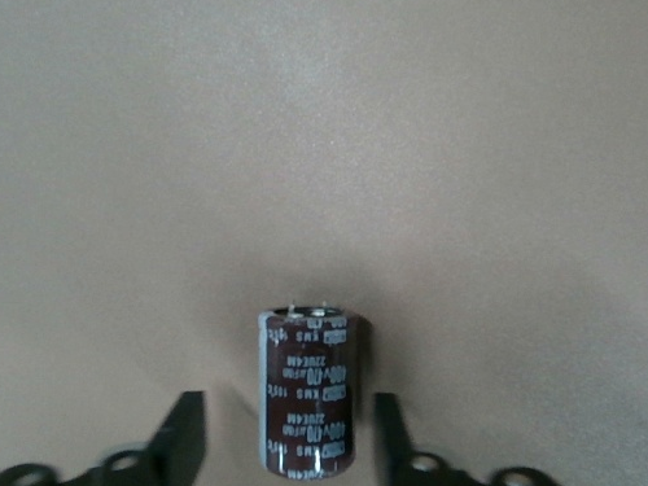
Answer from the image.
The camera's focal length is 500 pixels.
Which of point (110, 397) and point (616, 351) is at the front, depth-wise?
Answer:
point (616, 351)
Which of point (328, 358) and point (298, 132) is at the front, depth-wise?
Answer:
point (328, 358)
Is point (328, 261) nearer than 100 millimetres to the camera or not?
Answer:
no
